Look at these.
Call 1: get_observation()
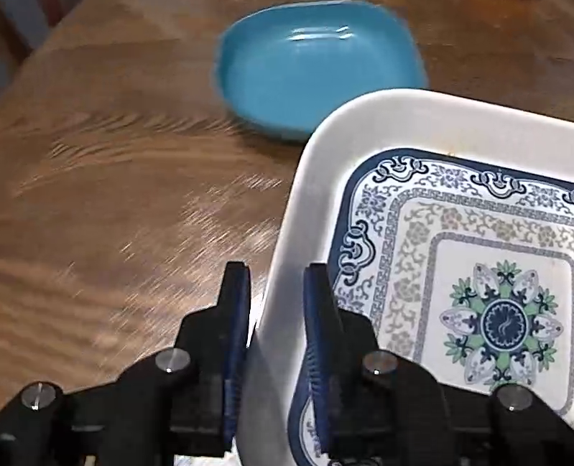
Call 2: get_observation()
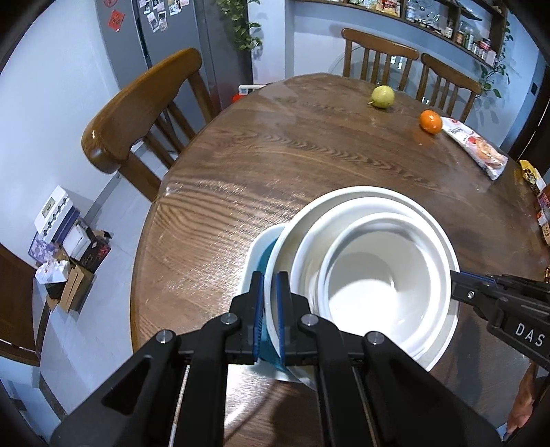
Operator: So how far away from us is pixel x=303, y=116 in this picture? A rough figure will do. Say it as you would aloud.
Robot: Three hundred sixty millimetres
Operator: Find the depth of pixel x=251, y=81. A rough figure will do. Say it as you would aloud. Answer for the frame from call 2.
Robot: One thousand two hundred fifty-three millimetres
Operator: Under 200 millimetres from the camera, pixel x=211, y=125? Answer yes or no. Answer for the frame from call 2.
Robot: No
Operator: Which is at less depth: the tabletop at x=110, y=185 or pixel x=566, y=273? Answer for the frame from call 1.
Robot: Pixel x=566, y=273
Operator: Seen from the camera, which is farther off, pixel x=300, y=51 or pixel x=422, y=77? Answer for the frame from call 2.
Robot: Pixel x=300, y=51
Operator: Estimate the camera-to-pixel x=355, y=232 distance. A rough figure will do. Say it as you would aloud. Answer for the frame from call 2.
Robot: One hundred fifteen millimetres
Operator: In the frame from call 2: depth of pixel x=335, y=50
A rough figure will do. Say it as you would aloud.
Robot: Nine hundred fifty millimetres
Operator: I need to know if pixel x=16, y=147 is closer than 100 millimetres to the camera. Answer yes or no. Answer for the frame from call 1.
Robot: No
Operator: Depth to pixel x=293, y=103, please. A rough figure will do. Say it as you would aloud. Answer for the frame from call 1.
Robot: Two hundred sixty-six millimetres
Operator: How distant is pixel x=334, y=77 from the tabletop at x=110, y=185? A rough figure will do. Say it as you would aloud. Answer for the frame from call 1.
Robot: One hundred fifty-eight millimetres
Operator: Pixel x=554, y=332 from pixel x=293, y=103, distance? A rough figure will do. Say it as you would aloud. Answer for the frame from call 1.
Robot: Two hundred one millimetres
